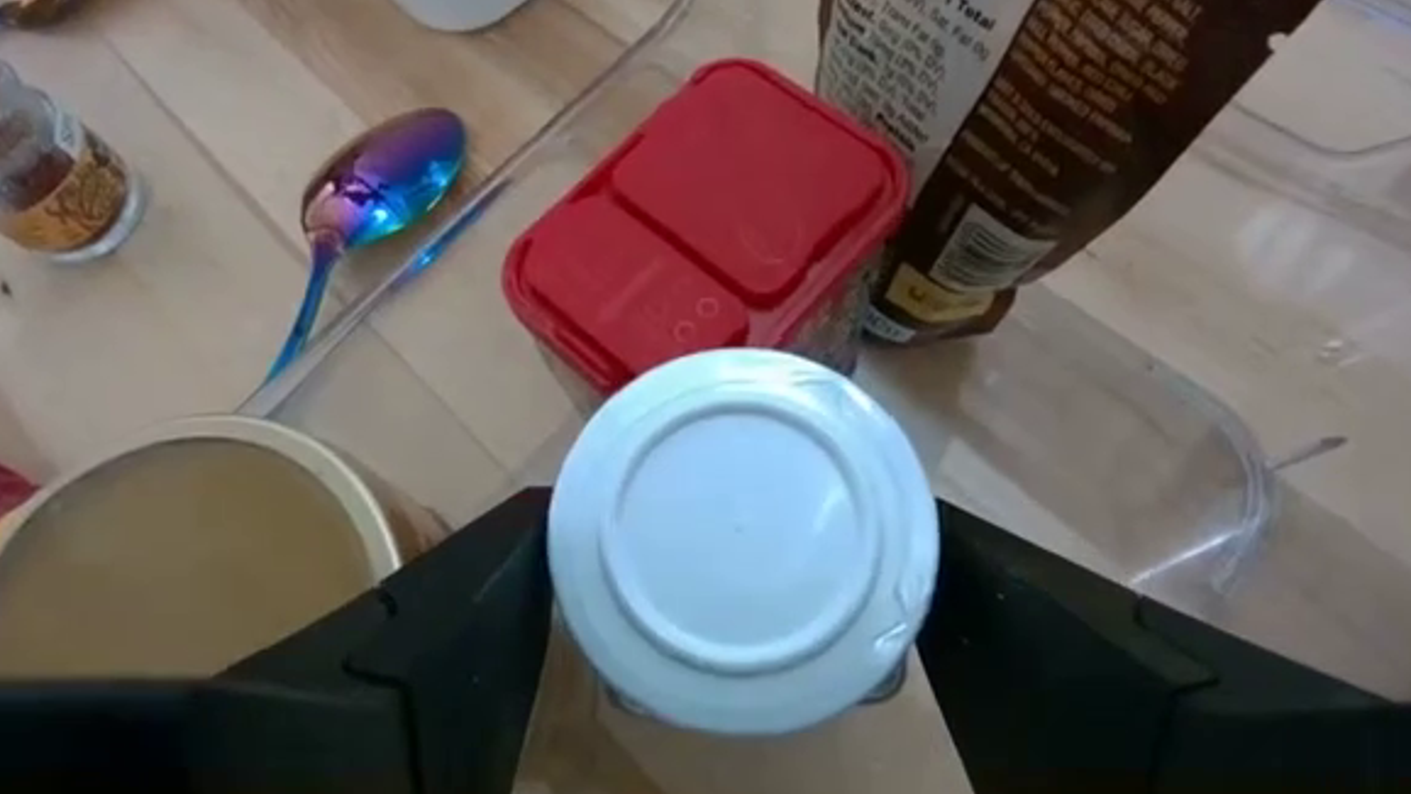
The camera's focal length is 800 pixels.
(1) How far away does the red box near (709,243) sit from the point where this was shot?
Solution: 13.3 cm
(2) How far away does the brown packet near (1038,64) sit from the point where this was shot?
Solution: 13.1 cm
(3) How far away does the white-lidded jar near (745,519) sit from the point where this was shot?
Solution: 8.7 cm
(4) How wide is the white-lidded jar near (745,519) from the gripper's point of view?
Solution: 4.3 cm
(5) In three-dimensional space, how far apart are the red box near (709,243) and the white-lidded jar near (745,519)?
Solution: 6.0 cm
